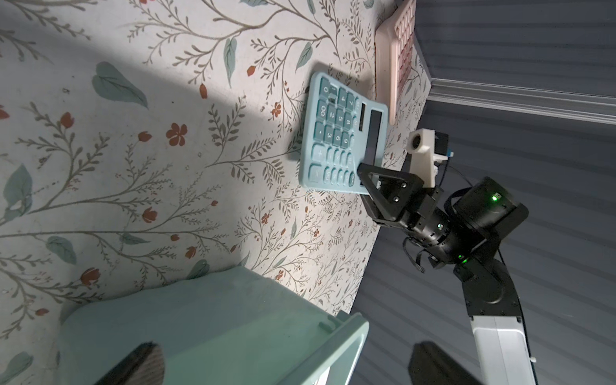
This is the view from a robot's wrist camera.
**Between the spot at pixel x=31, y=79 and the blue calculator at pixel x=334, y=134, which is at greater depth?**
blue calculator at pixel x=334, y=134

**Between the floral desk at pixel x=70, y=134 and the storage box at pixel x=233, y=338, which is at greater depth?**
storage box

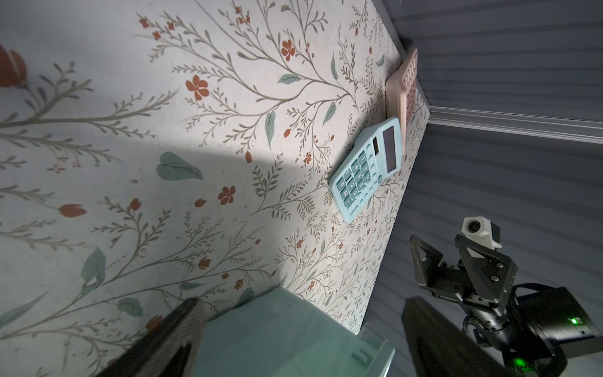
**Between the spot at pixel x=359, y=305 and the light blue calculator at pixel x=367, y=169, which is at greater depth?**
spot at pixel x=359, y=305

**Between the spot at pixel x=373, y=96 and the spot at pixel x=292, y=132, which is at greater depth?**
spot at pixel x=373, y=96

